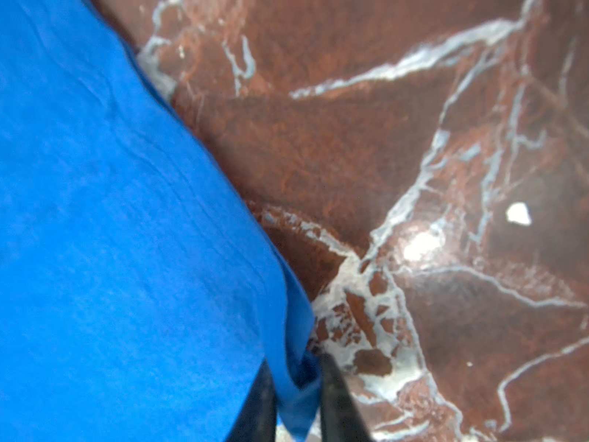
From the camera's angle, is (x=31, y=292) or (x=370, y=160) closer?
(x=370, y=160)

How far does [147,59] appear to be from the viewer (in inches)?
2.93

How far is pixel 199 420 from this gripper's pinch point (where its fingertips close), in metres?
0.05

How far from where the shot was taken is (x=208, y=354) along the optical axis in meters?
0.10

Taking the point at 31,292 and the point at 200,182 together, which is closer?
the point at 200,182

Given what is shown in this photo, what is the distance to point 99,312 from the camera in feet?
0.32

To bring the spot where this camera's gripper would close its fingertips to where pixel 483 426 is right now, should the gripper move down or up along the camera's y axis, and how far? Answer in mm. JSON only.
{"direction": "down", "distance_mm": 22}

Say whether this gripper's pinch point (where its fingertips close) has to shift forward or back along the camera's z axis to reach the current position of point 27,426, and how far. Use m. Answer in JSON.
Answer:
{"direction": "forward", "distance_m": 0.028}

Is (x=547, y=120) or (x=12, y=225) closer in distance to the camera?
(x=547, y=120)

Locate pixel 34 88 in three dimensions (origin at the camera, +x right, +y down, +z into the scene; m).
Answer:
(-0.079, -0.038, 0.076)

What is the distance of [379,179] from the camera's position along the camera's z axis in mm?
75

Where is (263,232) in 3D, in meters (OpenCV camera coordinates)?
(-0.010, 0.004, 0.082)

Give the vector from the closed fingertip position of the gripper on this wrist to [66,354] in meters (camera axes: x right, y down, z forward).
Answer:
(-0.096, 0.002, 0.012)

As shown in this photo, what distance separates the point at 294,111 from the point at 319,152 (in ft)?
0.04

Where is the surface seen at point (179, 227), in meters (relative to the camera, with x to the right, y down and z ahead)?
(-0.039, 0.002, 0.083)

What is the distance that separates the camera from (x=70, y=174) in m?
0.08

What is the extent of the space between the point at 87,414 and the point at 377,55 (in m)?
0.18

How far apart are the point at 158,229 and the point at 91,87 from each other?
0.04 metres

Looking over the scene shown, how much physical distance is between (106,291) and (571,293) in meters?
0.16

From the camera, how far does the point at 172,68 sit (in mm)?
74

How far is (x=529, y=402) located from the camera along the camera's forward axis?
88 millimetres

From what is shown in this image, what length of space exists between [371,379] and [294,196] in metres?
0.07

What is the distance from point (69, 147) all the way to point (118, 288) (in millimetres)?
48

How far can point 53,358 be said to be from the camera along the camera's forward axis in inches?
4.23

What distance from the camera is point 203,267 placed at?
8.6cm
